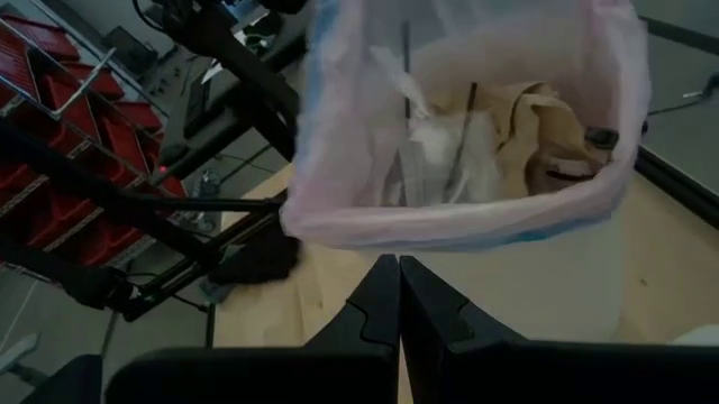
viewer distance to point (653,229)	41 cm
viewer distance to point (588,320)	39 cm
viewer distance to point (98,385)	140 cm
